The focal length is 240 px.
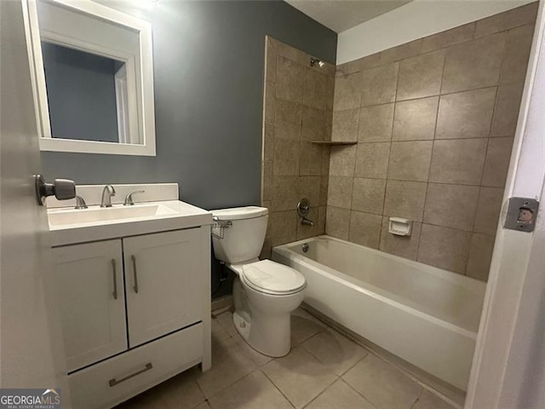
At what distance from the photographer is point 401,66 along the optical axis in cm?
186

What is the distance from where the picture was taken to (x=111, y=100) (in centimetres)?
131

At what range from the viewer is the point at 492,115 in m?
1.50

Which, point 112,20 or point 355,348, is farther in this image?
point 355,348

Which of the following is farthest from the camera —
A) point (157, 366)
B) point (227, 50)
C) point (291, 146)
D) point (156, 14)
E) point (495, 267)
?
point (291, 146)

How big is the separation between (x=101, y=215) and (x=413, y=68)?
89.8 inches

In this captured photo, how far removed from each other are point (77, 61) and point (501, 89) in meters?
2.39

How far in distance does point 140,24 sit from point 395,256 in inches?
92.2

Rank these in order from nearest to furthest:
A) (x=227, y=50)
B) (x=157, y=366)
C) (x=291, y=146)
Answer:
(x=157, y=366)
(x=227, y=50)
(x=291, y=146)

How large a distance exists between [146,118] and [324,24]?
1738mm

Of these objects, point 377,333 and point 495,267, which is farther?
point 377,333

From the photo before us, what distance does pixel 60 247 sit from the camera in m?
0.84

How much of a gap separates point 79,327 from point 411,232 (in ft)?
6.87

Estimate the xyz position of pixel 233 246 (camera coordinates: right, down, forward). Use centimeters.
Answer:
(-26, 28, 160)

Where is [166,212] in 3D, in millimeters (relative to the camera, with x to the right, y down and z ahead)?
(-574, 44, 1297)

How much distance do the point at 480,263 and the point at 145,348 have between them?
2043mm

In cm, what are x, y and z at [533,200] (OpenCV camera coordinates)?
(44, -1, 40)

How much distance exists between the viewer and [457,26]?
1.59 metres

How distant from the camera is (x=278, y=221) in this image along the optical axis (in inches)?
82.2

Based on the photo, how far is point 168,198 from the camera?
4.94ft

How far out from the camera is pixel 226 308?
188cm

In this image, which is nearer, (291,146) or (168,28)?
(168,28)

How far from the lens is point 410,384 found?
1.26m
